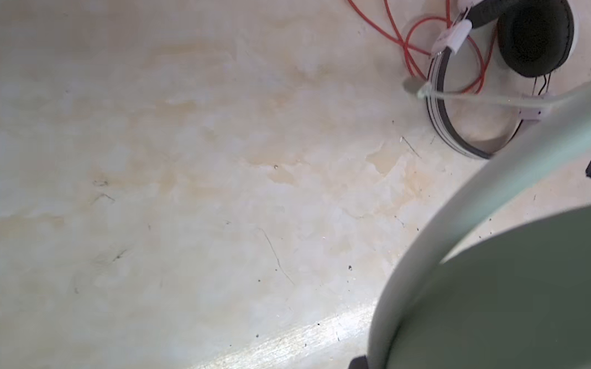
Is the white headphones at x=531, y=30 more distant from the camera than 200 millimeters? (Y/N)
Y
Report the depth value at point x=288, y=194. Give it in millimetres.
approximately 383 millimeters
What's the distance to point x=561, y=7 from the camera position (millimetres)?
approximately 346 millimeters
